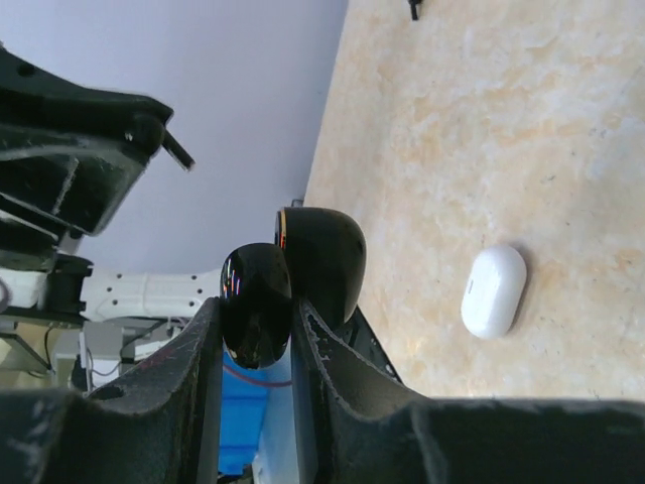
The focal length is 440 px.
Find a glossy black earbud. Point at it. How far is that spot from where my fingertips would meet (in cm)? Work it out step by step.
Where the fingertips would meet: pixel (260, 305), depth ≈ 14.9 cm
Glossy black earbud: pixel (255, 294), depth ≈ 12.3 cm
Ahead = object depth − fingertip depth = 12.3 − 14.9 = -2.6 cm
Right of the fingertips ≈ -0.1 cm
Down from the fingertips ≈ -0.6 cm
Distance = √(ahead² + right² + down²) = √((-2.6)² + (-0.1)² + (-0.6)²) = 2.7 cm
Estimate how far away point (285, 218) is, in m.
0.139
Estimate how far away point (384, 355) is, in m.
0.468
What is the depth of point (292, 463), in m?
0.710
